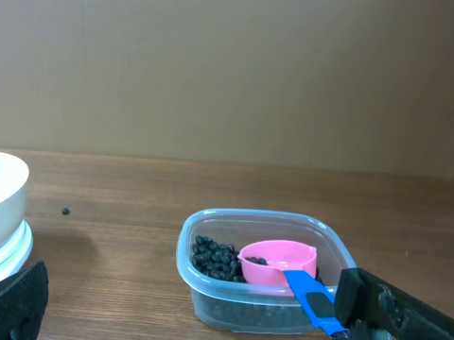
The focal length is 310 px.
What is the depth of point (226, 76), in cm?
56.8
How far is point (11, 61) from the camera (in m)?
0.565
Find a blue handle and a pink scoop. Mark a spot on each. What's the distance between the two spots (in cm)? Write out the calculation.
Blue handle: pixel (305, 286), depth ≈ 23.2 cm
Pink scoop: pixel (289, 255), depth ≈ 32.7 cm
Difference across the image ≈ 1.7 cm
Depth difference = 32.7 − 23.2 = 9.5 cm
Distance = √(difference across the image² + depth difference²) = √(1.7² + 9.5²) = 9.7 cm
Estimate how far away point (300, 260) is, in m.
0.314
